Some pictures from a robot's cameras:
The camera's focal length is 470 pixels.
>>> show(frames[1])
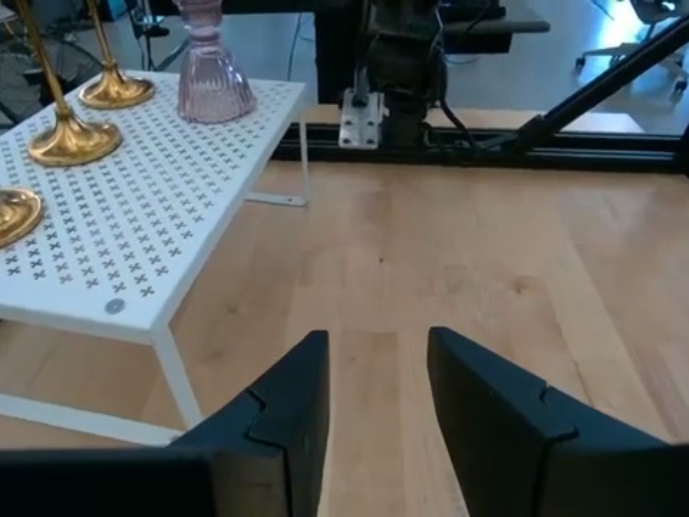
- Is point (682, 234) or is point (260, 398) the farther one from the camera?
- point (682, 234)
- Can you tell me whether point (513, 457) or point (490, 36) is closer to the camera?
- point (513, 457)
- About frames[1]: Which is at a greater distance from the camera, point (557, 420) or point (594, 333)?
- point (594, 333)
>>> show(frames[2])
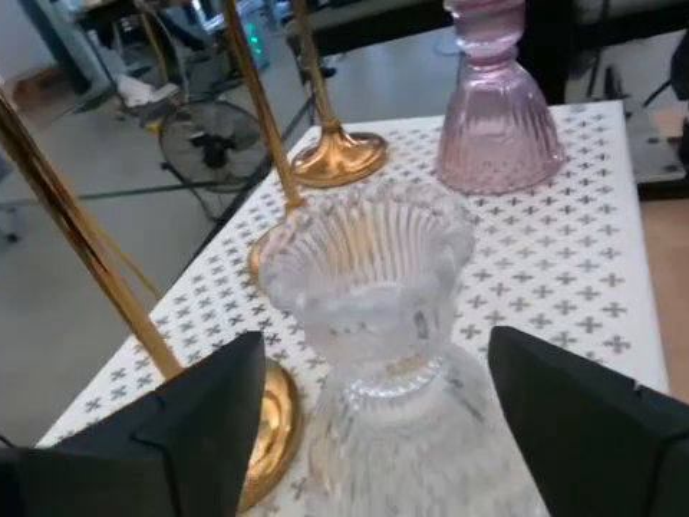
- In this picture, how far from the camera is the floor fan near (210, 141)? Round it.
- 217 cm
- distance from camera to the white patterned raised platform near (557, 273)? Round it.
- 19 cm
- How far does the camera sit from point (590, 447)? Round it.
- 7 cm
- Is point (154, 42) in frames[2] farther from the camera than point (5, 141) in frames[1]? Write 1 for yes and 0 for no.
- 1
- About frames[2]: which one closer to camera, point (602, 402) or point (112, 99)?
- point (602, 402)
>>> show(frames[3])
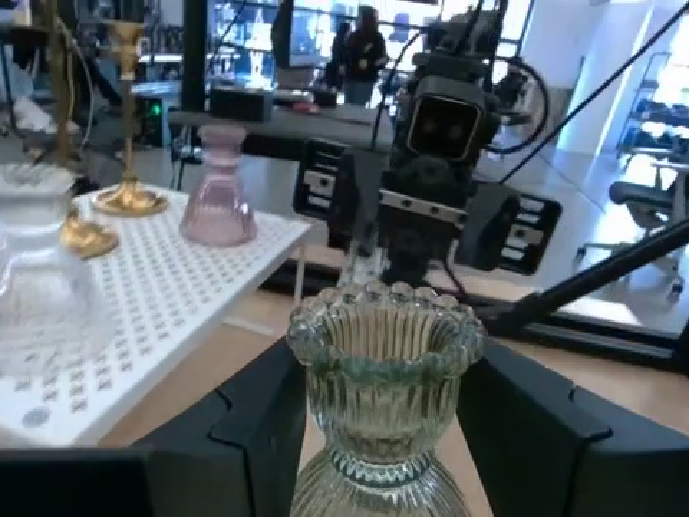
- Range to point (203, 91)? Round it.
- 92 cm
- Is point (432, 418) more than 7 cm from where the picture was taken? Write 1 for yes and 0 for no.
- 1
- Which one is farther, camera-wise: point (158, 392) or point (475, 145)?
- point (158, 392)
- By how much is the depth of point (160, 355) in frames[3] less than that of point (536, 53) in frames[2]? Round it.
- 46 cm
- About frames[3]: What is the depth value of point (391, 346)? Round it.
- 11 cm
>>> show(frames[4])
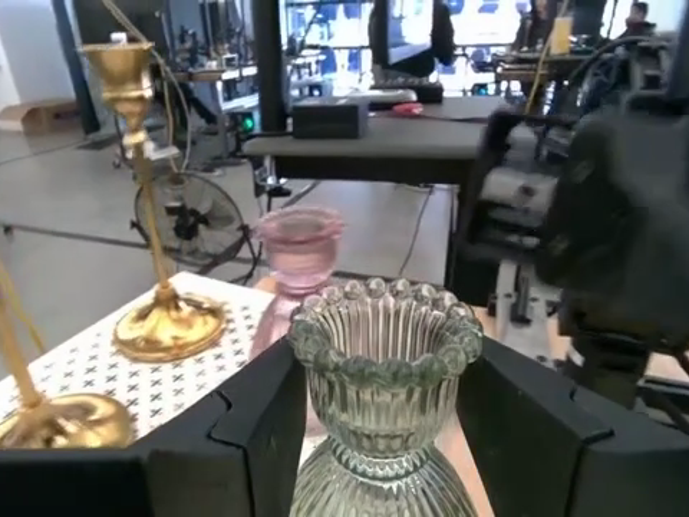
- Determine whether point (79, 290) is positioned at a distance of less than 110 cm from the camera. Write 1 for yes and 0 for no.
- 0
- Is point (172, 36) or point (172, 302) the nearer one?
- point (172, 302)
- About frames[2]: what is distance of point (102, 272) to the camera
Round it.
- 12 cm
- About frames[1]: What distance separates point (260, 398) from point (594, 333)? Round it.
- 40 cm
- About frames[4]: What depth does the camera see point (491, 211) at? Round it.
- 18 cm
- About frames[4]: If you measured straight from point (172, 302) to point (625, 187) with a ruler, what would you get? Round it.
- 23 cm
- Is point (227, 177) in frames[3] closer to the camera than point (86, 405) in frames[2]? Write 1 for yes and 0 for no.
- 0
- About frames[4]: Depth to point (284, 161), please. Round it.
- 73 cm
